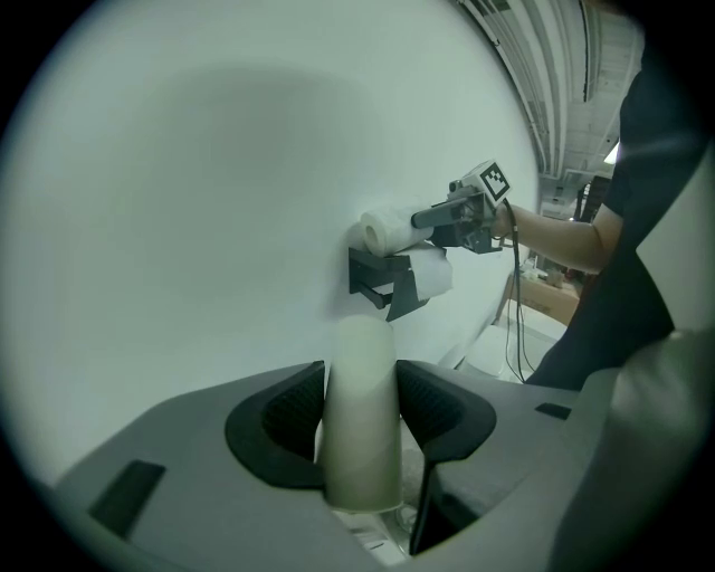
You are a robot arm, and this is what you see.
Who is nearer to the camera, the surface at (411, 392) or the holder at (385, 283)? surface at (411, 392)
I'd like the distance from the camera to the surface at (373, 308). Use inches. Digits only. 15.6
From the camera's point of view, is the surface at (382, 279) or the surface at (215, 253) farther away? surface at (382, 279)
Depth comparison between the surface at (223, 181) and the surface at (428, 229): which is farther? surface at (428, 229)
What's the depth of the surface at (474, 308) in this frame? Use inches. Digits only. 37.5
